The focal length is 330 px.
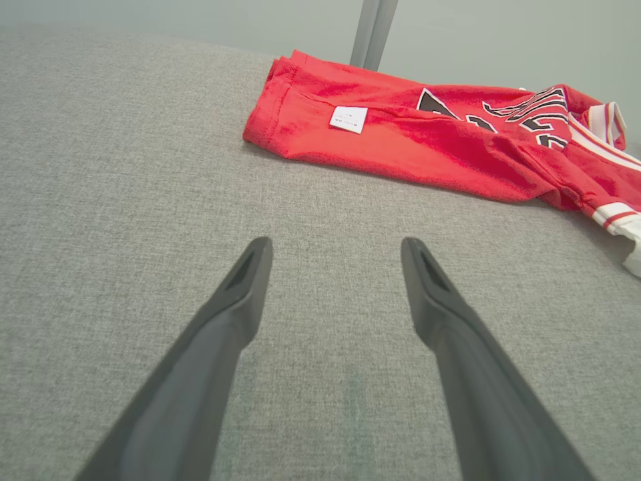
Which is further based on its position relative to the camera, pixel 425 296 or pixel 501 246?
pixel 501 246

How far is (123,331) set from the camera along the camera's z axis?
0.455ft

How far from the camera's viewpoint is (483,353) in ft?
0.216

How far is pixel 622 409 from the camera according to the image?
16.0 centimetres

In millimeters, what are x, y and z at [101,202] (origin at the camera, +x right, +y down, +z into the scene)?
(-119, -21, 175)

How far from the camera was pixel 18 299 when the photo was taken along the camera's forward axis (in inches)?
5.40

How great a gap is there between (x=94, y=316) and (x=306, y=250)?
10.2cm

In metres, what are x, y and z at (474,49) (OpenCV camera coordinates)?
(0.346, -0.430, 0.698)

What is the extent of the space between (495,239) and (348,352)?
130mm

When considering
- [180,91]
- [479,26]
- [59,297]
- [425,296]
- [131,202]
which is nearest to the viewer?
[425,296]

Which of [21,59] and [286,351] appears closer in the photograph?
[286,351]

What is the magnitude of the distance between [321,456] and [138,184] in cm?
16.9

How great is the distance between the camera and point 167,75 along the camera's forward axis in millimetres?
283

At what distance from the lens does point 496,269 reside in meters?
0.196

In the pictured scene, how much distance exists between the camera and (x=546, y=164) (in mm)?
243

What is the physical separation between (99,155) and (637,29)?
42.25 inches

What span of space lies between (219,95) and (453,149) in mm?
199

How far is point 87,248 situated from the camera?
15.7cm

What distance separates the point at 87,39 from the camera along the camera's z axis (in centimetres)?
31.7

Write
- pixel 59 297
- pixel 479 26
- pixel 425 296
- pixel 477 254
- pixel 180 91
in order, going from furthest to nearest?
pixel 479 26 → pixel 180 91 → pixel 477 254 → pixel 59 297 → pixel 425 296

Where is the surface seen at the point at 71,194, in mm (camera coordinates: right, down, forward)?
(-136, -25, 174)

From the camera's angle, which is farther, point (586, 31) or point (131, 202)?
point (586, 31)

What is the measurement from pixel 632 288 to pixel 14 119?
1.414 ft
